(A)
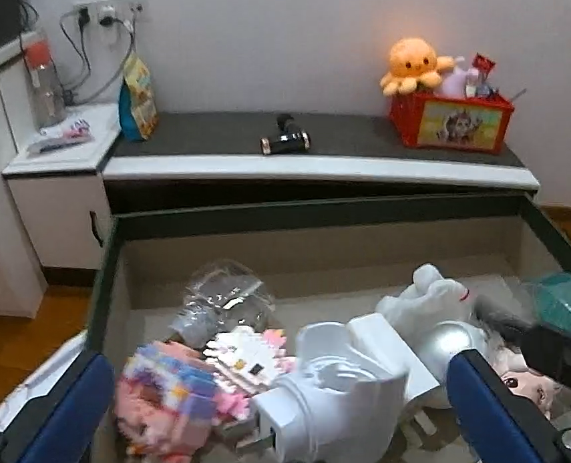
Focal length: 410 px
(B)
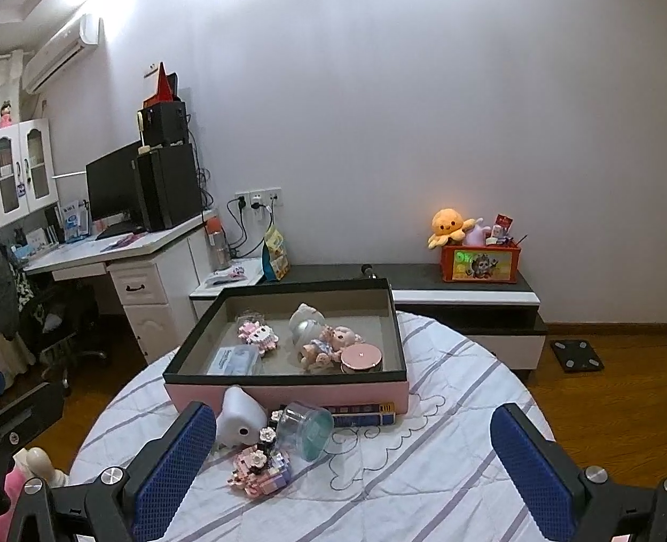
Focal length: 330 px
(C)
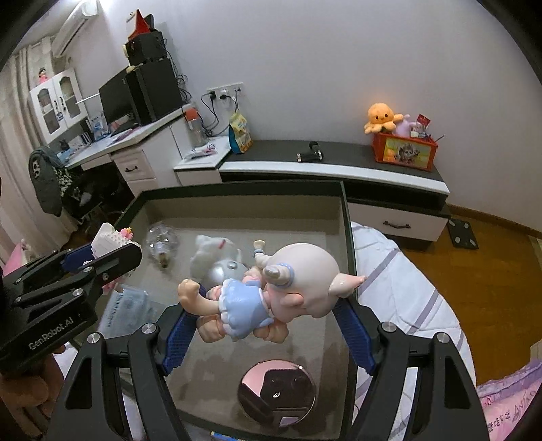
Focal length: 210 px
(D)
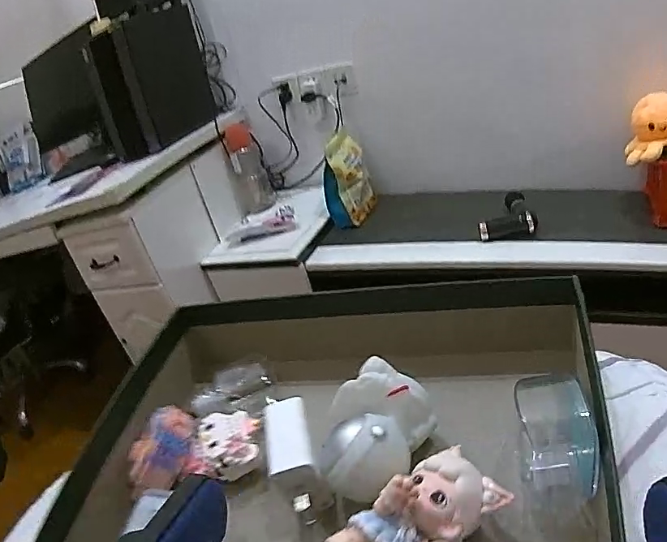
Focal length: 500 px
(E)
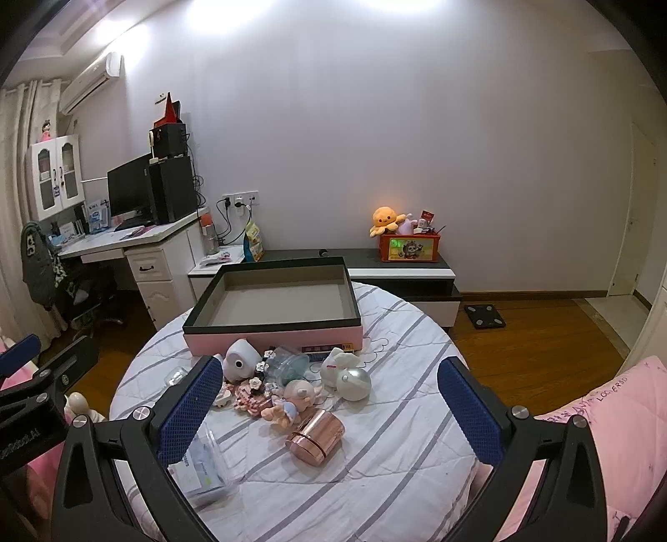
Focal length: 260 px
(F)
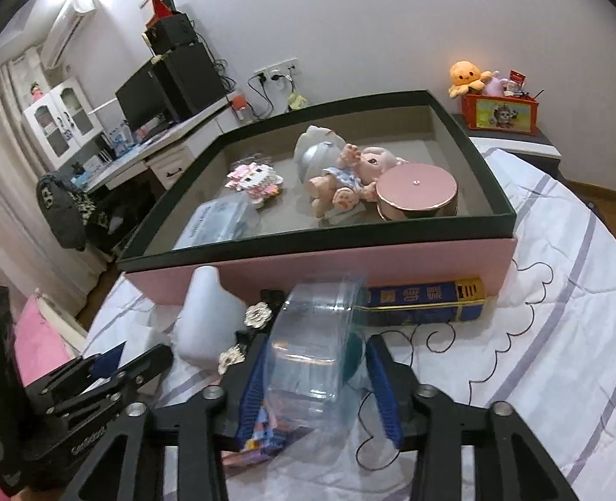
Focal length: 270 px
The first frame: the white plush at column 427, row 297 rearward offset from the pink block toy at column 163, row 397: 3 centimetres
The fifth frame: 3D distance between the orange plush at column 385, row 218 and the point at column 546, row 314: 155 centimetres
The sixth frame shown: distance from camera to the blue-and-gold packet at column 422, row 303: 13 centimetres
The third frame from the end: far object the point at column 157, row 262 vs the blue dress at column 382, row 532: The point at column 157, row 262
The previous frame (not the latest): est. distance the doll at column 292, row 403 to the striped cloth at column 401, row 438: 13 centimetres
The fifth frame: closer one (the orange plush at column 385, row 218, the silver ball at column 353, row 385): The silver ball
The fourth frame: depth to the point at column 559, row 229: 102 centimetres
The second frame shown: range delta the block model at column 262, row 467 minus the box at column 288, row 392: -7 centimetres
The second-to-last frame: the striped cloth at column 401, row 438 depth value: 25 centimetres
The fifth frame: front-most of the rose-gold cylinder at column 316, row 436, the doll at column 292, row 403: The rose-gold cylinder
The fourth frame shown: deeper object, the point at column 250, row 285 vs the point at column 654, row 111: The point at column 250, row 285
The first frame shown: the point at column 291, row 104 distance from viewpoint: 124 centimetres
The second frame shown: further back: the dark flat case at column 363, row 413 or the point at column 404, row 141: The point at column 404, row 141
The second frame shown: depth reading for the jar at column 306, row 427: 27 centimetres
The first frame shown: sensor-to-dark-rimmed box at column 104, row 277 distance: 19 centimetres
